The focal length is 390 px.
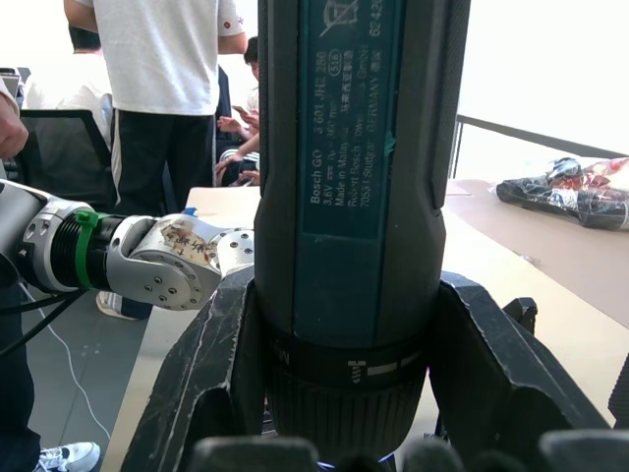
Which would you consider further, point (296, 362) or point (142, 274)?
point (142, 274)

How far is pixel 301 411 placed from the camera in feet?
0.257

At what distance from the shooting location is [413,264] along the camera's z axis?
0.215ft

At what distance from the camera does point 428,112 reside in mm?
60

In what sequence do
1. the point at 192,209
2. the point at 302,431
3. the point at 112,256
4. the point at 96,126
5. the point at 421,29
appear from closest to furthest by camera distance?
the point at 421,29 < the point at 302,431 < the point at 112,256 < the point at 192,209 < the point at 96,126

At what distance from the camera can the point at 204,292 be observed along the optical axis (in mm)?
262

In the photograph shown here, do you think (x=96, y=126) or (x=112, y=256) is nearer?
(x=112, y=256)

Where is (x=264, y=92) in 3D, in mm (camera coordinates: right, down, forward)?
(-8, -23, 63)

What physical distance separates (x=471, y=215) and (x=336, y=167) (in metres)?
0.566

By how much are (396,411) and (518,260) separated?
1.375 feet

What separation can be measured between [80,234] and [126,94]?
1090mm

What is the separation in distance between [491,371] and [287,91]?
53 millimetres

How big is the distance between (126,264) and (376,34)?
245 millimetres

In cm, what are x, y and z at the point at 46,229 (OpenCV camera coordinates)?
(-18.1, -0.3, 26.0)

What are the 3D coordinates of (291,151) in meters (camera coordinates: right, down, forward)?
(-0.004, -0.013, 0.062)

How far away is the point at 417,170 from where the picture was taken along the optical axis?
6.1 centimetres

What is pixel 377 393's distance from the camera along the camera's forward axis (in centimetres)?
7.4

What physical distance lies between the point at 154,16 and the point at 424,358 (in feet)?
4.285

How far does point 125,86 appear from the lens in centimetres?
116.5

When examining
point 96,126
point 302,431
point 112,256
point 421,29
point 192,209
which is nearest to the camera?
point 421,29

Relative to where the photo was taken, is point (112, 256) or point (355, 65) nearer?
point (355, 65)

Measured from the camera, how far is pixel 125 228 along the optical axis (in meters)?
0.261

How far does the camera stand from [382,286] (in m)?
0.065
